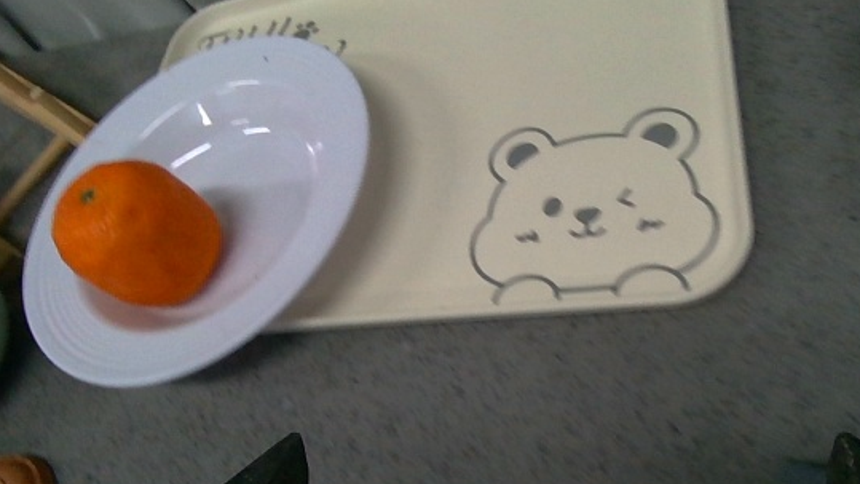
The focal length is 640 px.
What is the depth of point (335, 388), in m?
0.305
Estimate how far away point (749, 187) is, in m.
0.282
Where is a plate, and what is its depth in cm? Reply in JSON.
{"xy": [257, 123], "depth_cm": 39.9}
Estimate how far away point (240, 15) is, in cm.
45.7
